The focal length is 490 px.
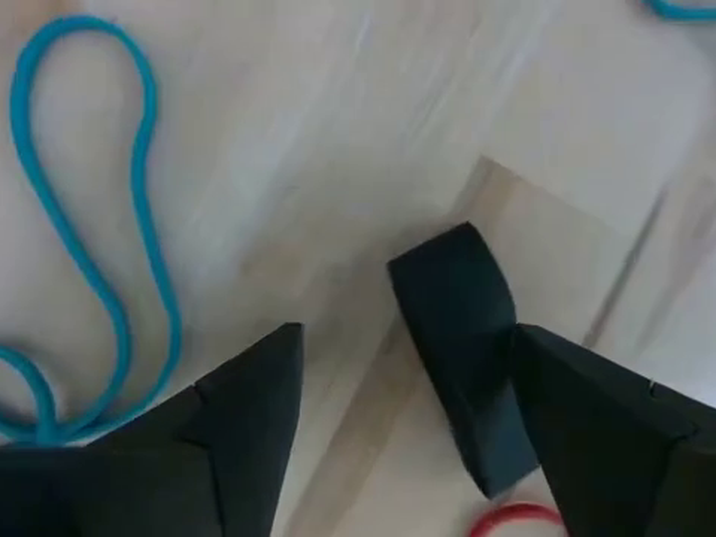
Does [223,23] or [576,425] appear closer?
[576,425]

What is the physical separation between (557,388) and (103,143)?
10.1 cm

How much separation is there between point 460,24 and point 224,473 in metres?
0.100

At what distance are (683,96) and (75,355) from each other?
151 mm

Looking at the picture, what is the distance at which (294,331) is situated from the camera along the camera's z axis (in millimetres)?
100

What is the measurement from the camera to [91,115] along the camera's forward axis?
100mm

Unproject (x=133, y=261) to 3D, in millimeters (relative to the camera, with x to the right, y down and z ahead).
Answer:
(-48, -1, 104)

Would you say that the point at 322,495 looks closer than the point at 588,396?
No

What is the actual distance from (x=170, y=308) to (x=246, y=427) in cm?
4.5

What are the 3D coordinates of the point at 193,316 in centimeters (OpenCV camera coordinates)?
(-3.6, 1.0, 10.6)

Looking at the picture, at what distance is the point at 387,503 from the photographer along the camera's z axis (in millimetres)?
114

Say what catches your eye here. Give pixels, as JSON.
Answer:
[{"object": "dark band", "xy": [455, 336]}]

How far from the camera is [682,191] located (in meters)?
0.115

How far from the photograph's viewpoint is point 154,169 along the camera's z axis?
0.103 metres

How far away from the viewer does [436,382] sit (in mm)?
108

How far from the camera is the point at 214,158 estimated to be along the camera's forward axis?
104mm

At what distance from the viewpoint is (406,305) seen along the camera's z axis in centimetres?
10.5
